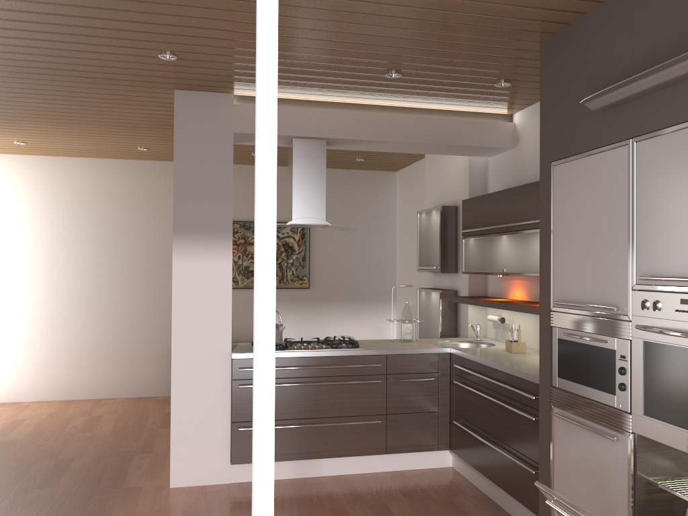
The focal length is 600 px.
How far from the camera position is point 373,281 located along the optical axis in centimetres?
741

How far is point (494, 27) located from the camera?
2968 millimetres

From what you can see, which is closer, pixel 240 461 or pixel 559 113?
pixel 559 113

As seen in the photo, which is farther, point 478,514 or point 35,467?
point 35,467

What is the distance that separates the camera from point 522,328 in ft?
14.7

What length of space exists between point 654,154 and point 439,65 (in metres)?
1.53

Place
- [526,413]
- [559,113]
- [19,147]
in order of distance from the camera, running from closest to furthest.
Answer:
[559,113], [526,413], [19,147]

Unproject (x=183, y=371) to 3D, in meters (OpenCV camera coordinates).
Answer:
(-1.09, 0.77, 4.05)

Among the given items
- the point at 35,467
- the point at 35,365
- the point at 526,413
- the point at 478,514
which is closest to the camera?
the point at 526,413

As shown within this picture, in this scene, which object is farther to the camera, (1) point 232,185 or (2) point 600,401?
(1) point 232,185

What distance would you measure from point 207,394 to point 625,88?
3121mm

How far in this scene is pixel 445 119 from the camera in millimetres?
4507

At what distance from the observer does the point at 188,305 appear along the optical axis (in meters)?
4.06

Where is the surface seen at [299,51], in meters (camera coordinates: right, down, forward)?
(-0.25, -1.15, 3.32)

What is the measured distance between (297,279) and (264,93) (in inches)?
253

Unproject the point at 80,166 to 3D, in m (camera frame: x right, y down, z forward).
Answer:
(-2.95, -1.02, 6.66)

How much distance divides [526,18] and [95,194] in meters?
5.33

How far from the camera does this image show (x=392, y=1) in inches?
106

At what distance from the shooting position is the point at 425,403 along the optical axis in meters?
4.36

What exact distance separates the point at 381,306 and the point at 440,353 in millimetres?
3053

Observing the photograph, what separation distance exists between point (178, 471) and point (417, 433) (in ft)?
5.56

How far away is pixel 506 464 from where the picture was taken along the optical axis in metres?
3.57

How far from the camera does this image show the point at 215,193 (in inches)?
162
